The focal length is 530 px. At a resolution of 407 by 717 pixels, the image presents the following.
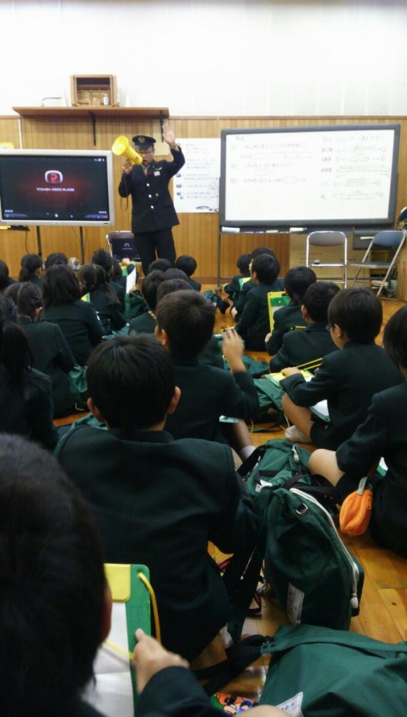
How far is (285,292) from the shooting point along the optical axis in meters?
3.40

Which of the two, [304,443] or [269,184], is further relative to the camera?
[269,184]

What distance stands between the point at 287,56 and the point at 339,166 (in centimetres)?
161

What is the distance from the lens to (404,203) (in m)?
6.98

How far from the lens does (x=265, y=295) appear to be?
3.74m

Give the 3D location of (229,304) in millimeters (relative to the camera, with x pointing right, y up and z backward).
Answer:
(255, 528, -5188)

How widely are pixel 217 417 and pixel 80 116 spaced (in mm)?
6067

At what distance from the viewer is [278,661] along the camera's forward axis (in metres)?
1.14

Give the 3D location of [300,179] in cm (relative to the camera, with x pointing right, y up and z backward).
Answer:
(114, 211, -629)

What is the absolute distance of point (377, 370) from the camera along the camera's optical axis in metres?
1.97

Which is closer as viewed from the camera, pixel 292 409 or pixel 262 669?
pixel 262 669

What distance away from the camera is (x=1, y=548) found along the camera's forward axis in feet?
1.12

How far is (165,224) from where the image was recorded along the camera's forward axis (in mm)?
4844

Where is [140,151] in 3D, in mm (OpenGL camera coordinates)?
(-607, 2003, -5160)

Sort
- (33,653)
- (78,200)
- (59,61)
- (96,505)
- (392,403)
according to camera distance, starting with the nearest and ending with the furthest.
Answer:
(33,653) → (96,505) → (392,403) → (78,200) → (59,61)

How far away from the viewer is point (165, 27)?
6.46 m

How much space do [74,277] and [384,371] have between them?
1712 millimetres

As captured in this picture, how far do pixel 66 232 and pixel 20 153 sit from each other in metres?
1.82

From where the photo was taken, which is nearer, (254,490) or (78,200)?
(254,490)

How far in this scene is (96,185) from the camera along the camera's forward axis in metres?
5.36

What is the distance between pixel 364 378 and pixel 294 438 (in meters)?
0.62

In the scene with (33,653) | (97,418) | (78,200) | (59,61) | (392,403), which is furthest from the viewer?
(59,61)

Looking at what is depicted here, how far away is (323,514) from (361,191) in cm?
573
